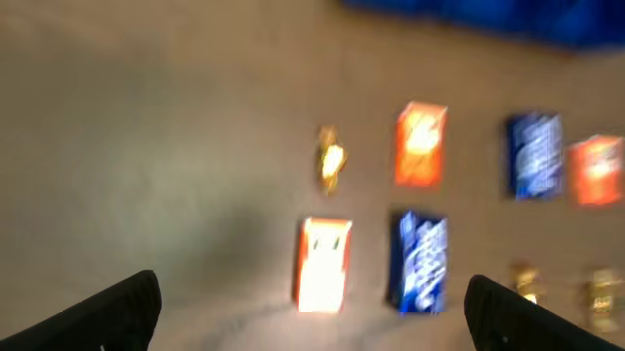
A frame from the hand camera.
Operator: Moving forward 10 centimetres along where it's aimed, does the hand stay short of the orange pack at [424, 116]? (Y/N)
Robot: Y
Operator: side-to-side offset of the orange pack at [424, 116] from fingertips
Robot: Right 9.7 centimetres
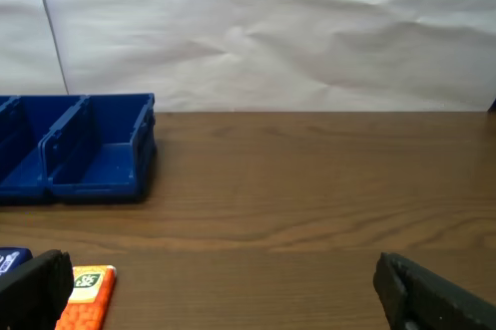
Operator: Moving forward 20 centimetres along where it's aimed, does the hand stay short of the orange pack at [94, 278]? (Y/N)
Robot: N
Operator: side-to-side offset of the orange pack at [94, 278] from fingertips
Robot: Left 11.4 centimetres
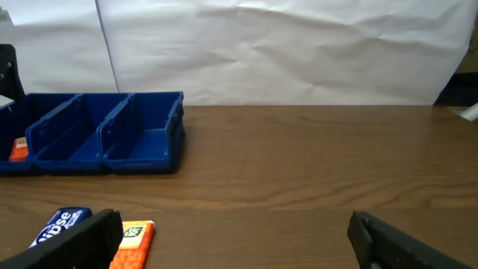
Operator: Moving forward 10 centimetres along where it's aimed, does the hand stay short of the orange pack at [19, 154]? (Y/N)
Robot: Y
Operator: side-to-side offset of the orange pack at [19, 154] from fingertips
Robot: Left 34.0 centimetres
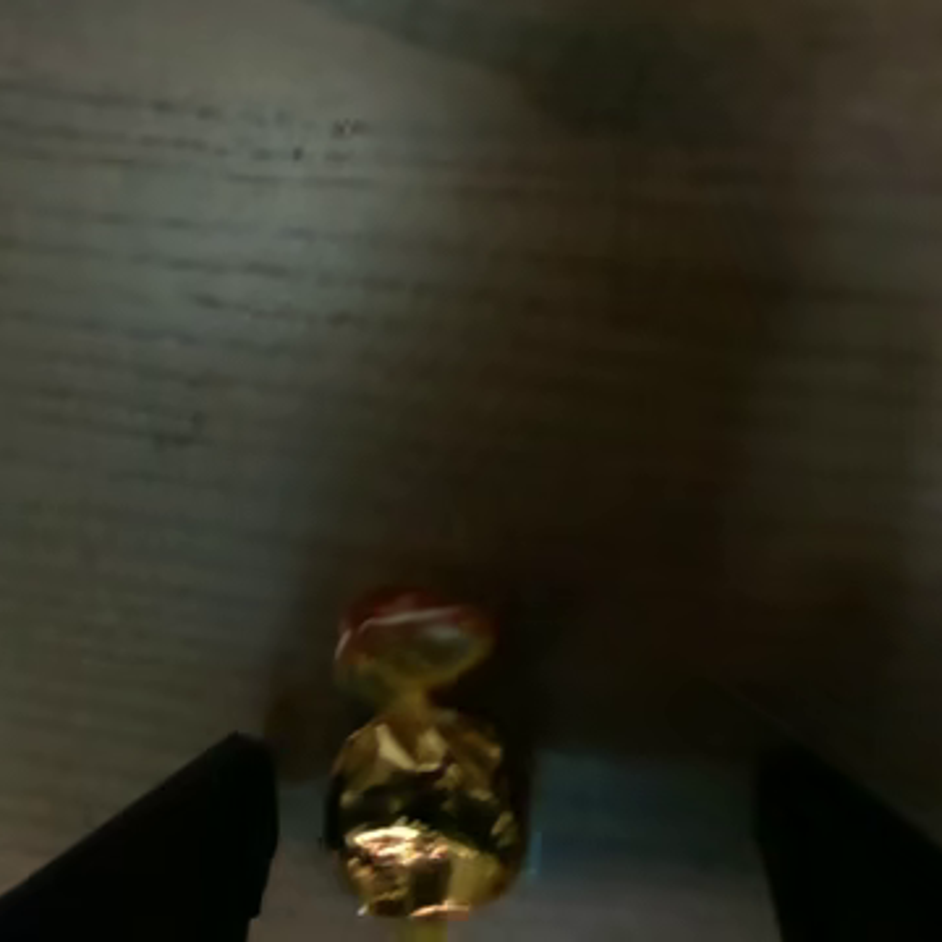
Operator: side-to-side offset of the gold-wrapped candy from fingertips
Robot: Left 1.1 centimetres
